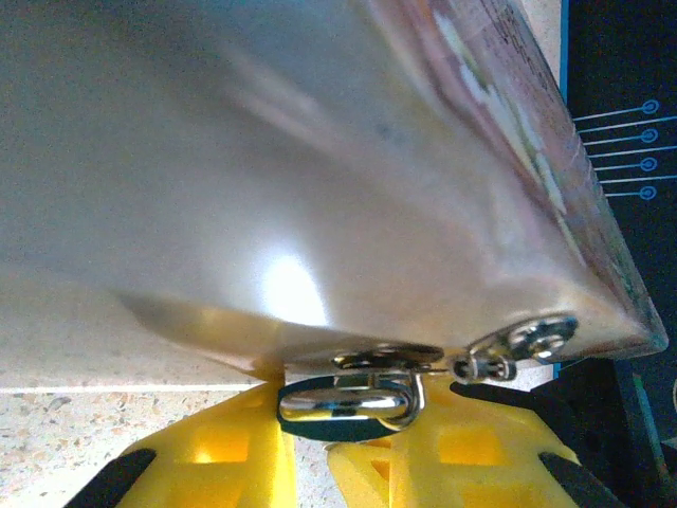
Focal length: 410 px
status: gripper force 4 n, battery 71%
How far does the camera sit from the point at pixel (x=341, y=400)? Use centimetres. Format: JSON
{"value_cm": 6.2}
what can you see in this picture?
a big shiny metallic surface, a metal clasp with a loop, yellow gripper fingers, a speckled pale surface and a dark panel with blue line markings.
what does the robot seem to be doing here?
it seems to be working on the metal clasp on the shiny object with its yellow fingers.
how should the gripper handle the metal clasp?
hold it gently but securely by the loop, and avoid twisting or yanking it.
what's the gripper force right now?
4 n
